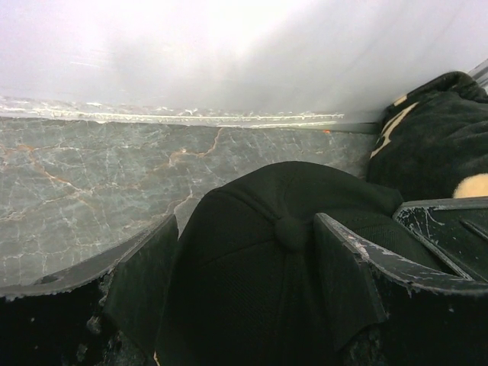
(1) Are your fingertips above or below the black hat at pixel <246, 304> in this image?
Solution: above
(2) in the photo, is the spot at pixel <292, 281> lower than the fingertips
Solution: yes
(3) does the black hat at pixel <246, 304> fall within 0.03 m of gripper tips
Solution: no
